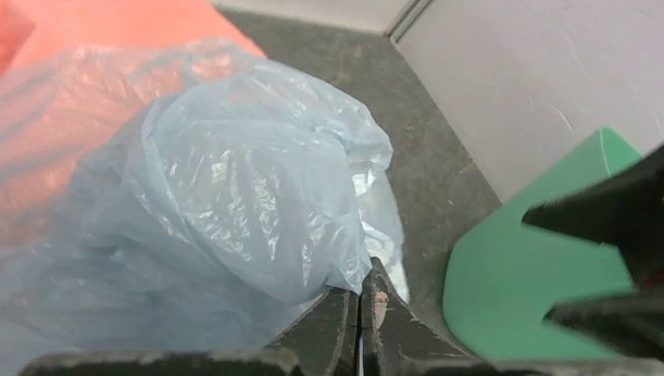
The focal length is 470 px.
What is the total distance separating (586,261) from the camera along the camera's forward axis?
0.432 meters

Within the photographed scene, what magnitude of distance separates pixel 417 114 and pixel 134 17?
475mm

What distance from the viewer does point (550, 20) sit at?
77.1cm

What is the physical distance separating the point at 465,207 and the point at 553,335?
0.295 meters

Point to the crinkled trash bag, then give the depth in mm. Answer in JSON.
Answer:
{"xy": [226, 180], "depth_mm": 146}

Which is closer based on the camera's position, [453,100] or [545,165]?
[545,165]

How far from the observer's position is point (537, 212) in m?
0.311

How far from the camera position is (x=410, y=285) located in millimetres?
578

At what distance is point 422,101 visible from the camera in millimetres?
875

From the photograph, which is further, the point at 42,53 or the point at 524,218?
the point at 42,53

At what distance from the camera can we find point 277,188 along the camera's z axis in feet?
0.475

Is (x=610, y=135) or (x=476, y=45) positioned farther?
(x=476, y=45)

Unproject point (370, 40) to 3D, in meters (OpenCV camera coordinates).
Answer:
(0.073, -0.276, 0.893)

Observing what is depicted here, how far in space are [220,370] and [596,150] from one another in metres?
0.527

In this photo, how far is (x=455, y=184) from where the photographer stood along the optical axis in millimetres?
777

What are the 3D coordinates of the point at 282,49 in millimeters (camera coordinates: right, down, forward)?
(-73, -206, 716)

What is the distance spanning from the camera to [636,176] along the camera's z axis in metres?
0.290

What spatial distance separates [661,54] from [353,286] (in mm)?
762
